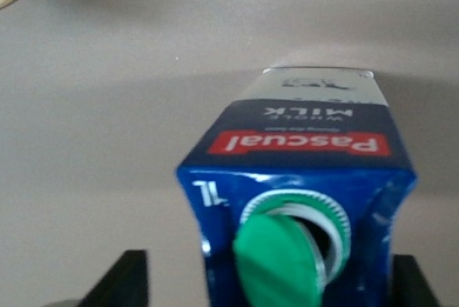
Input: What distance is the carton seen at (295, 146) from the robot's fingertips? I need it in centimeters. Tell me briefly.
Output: 7 centimetres.
